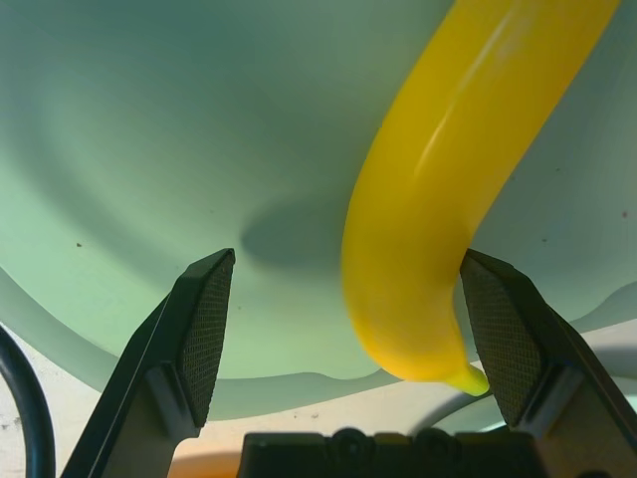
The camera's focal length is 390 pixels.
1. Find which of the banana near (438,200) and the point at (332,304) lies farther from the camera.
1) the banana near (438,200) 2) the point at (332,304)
2
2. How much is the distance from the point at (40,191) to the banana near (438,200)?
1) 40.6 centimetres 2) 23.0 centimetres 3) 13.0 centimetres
3
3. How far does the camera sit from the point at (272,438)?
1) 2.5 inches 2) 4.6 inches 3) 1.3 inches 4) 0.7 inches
1
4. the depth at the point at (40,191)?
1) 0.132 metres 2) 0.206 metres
1
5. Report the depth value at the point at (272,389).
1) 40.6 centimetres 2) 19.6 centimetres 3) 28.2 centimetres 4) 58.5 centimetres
2
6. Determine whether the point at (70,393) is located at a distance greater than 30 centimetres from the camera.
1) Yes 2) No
2
